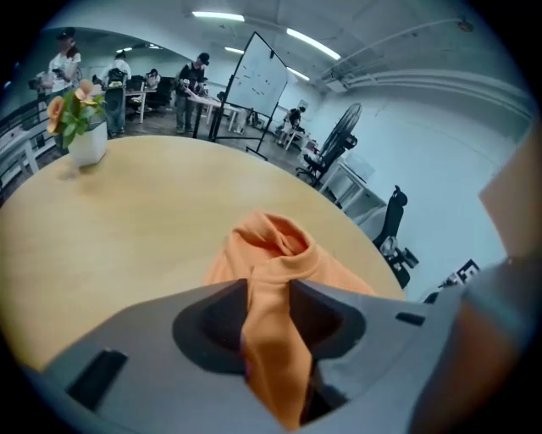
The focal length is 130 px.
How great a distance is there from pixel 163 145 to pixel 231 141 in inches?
110.79

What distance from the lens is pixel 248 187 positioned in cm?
24.8

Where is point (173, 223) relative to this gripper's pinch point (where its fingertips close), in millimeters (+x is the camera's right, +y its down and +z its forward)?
(-124, -46, 25)

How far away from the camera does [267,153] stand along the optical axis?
9.413ft

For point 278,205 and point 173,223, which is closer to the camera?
point 173,223

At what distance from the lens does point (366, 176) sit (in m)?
1.730

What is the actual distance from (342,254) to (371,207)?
2133 mm

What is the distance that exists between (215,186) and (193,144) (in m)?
0.194

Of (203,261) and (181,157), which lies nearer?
(203,261)

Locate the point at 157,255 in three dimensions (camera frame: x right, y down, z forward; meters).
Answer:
(-0.113, 0.039, 0.104)

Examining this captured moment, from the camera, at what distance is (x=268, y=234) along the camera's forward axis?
0.151m

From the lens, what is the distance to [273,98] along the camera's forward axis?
156.7 centimetres

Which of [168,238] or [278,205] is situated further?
[278,205]

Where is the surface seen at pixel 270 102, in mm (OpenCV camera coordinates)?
(37, -1789, 1603)

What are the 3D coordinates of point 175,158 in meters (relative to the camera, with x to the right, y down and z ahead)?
(-0.197, -0.126, 0.222)

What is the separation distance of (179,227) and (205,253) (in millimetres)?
47

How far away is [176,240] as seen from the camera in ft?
0.408

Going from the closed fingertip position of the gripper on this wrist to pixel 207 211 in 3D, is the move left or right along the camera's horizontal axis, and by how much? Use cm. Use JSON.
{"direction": "left", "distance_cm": 9.4}

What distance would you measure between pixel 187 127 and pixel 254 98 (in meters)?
1.745

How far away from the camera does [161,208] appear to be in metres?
0.140

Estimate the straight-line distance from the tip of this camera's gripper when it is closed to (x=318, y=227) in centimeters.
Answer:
17.3

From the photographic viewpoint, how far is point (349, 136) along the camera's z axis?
108.6 cm

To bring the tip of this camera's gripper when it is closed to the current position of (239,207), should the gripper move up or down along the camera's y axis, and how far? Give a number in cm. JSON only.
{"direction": "up", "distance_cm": 6.9}

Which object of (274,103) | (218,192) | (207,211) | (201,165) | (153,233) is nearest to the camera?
(153,233)

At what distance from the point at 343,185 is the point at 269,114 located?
196.4 cm

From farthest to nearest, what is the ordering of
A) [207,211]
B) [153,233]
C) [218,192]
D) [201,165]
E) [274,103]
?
[274,103]
[201,165]
[218,192]
[207,211]
[153,233]

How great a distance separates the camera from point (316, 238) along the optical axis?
8.84 inches
